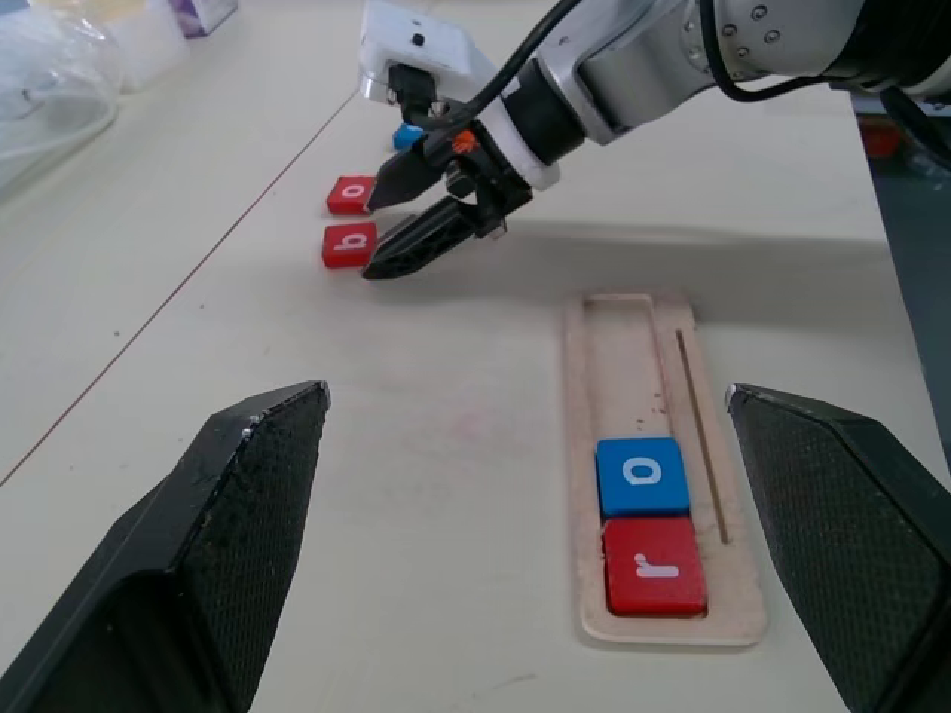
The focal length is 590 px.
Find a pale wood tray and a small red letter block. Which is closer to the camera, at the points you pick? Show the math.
Pale wood tray: pixel (635, 375), depth ≈ 25.1 cm
Small red letter block: pixel (348, 245), depth ≈ 31.8 cm
Compare the depths: 25.1 < 31.8
Closer: pale wood tray
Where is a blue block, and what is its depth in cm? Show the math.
Position in the image: (642, 479)
Edges: (599, 479), (684, 475)
Size in pixels = √((684 − 599)² + (479 − 475)²) = 85 px
Physical size ≈ 3.0 cm
Distance = focal length × physical size ÷ size in pixels = 590 × 3.0 ÷ 85 = 20.8 cm
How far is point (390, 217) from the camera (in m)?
0.35
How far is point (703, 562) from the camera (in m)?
0.19
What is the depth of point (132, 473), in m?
0.24
